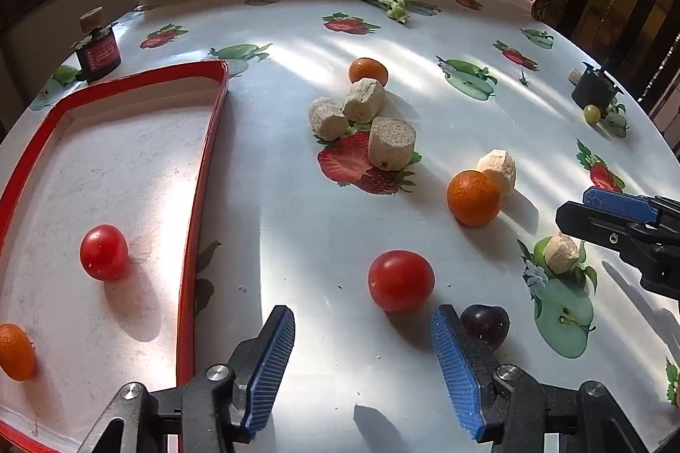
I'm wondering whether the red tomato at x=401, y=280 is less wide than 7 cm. yes
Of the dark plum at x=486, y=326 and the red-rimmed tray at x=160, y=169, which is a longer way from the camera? the red-rimmed tray
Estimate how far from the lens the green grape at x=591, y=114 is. 31.3 cm
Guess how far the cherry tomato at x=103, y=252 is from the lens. 12.5 cm
